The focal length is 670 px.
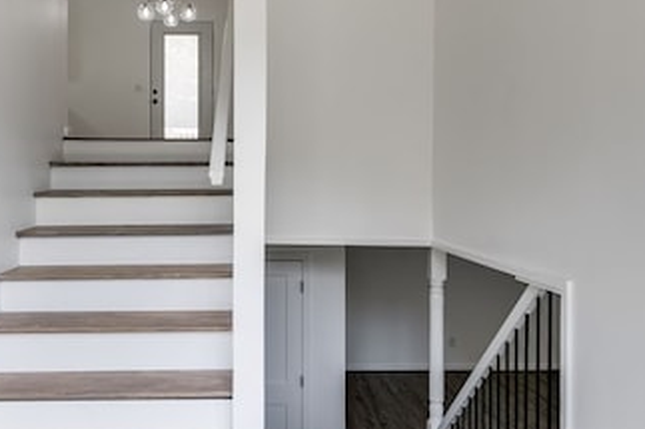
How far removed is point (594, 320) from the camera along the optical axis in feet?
7.55

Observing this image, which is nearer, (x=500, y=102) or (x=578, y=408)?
(x=578, y=408)

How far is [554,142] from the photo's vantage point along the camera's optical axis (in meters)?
2.57

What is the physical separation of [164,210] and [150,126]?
16.2 ft

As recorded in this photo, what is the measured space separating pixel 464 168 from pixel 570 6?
116 centimetres

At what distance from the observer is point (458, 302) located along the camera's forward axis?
742 centimetres

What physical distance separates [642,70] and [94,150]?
13.5ft

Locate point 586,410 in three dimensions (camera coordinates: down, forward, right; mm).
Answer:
(664, 2365, 885)

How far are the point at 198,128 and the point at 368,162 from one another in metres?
5.16

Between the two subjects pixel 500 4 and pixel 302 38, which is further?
pixel 302 38

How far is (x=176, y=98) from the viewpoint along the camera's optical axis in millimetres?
8625

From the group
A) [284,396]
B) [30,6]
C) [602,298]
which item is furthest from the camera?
[284,396]

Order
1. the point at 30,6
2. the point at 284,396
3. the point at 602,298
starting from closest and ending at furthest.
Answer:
the point at 602,298, the point at 30,6, the point at 284,396

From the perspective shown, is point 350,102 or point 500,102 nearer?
point 500,102

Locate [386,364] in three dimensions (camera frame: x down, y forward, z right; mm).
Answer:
(1627, 7360, 672)

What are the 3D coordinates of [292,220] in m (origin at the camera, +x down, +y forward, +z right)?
(0.03, 3.90, -0.18)

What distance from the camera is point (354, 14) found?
3835 millimetres

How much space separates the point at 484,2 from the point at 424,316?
188 inches

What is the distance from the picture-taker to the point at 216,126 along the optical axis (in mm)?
3450

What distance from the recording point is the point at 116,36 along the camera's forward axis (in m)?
8.33

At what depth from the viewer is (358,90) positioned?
3.88 metres

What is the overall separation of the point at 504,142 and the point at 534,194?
0.35 m

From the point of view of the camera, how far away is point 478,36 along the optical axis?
328 centimetres
